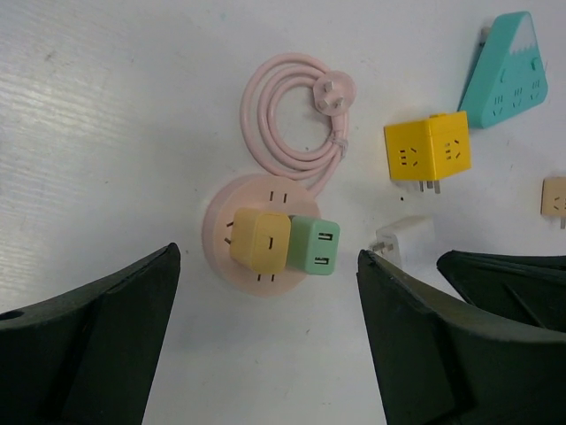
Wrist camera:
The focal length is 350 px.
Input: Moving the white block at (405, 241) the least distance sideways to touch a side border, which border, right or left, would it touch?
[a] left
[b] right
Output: b
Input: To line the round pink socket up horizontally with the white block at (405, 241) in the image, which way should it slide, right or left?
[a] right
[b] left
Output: a
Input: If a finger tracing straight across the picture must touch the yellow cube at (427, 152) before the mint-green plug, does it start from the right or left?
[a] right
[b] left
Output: a
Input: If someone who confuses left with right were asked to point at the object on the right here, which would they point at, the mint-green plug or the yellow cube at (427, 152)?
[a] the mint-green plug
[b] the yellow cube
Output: a
